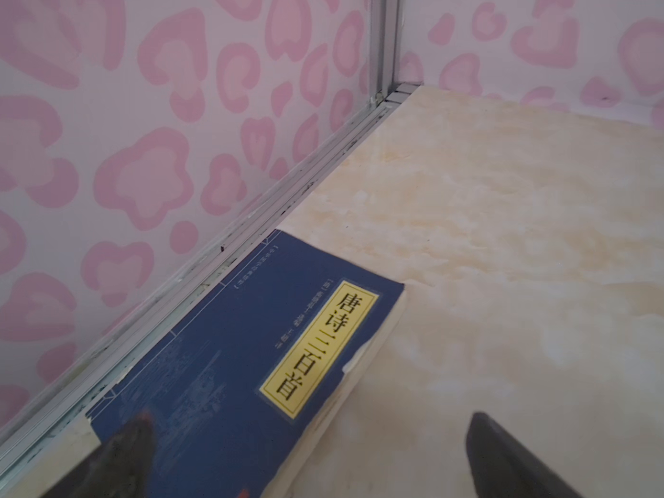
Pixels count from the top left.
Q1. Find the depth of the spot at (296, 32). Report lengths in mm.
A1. 347mm.

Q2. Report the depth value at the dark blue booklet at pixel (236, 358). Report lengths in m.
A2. 0.203m.

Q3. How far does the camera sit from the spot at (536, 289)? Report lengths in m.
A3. 0.240m.

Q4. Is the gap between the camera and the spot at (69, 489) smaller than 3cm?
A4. No.

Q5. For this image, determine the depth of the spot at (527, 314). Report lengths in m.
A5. 0.229m.

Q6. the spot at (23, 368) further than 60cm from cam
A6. No.

